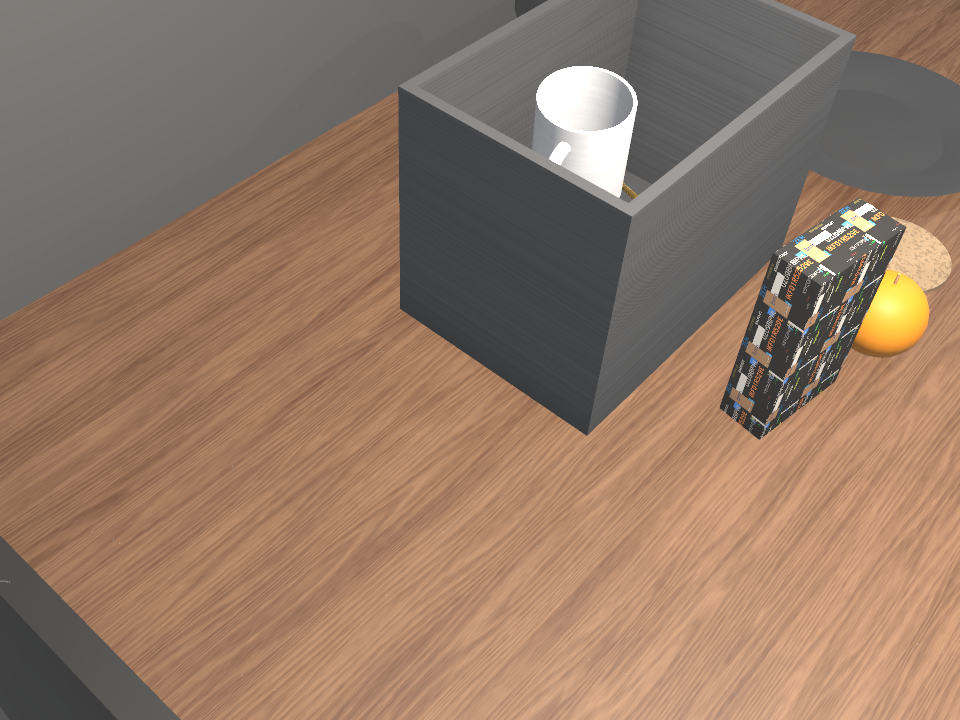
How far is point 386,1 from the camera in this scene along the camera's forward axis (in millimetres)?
1290

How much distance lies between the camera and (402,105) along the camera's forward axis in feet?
2.41

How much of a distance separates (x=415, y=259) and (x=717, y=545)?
0.32 metres

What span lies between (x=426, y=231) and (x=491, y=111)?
0.11 metres

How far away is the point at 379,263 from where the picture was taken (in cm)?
92.5

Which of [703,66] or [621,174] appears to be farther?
[703,66]

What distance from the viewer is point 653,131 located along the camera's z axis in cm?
97.8

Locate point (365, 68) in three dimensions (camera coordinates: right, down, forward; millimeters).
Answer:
(-146, -371, 1325)

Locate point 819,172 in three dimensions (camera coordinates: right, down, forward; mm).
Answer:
(331, -183, 1015)

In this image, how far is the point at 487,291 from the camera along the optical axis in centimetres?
78.9

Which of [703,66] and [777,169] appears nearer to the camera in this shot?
[777,169]

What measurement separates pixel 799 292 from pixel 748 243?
174 mm

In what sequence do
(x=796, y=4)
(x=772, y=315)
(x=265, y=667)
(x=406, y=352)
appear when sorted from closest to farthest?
(x=265, y=667) < (x=772, y=315) < (x=406, y=352) < (x=796, y=4)

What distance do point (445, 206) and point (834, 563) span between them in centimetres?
37.9

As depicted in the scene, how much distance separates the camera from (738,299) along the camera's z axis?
0.92 m

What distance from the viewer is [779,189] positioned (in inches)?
33.81

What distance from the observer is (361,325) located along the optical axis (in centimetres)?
87.3
